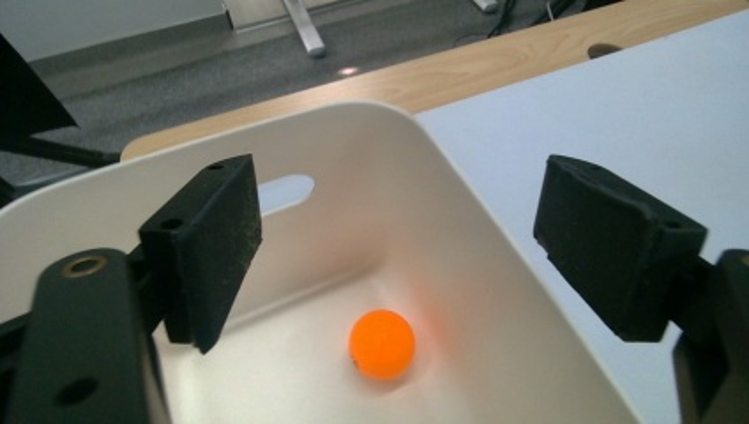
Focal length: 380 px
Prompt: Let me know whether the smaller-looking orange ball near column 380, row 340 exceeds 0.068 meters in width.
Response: No.

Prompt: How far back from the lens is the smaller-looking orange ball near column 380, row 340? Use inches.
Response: 9.1

